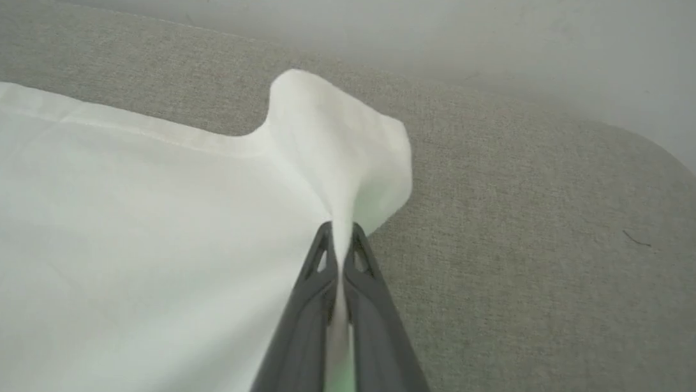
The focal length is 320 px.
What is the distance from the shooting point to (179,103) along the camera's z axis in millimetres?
179

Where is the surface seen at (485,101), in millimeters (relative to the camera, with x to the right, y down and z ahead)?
(100, -69, 227)

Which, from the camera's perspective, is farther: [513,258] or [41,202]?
[513,258]

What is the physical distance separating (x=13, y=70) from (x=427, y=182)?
252mm

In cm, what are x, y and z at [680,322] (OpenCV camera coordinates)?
(20.2, 7.7, 18.4)

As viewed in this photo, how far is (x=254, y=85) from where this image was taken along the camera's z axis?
0.196 meters

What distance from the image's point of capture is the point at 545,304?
0.165m

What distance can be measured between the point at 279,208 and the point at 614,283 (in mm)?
197

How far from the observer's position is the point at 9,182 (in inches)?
5.25

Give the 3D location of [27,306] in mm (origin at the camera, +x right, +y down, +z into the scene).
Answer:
(-125, 43, 115)

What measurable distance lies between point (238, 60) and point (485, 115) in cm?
17.3

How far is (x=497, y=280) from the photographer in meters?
0.165

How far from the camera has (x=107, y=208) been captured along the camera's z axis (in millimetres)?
136

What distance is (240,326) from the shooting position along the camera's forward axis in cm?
12.2

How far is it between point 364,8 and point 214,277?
0.819 ft

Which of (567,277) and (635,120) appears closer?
(567,277)

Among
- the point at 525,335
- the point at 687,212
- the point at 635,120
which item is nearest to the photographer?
the point at 525,335

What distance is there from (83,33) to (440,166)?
0.246 metres

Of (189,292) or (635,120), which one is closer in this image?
(189,292)

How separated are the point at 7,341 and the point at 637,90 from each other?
0.473 m

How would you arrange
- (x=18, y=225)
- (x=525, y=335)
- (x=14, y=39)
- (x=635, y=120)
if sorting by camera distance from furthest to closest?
(x=635, y=120) → (x=14, y=39) → (x=525, y=335) → (x=18, y=225)

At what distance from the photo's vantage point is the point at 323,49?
1.034 ft

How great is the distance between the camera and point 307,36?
30.3 centimetres
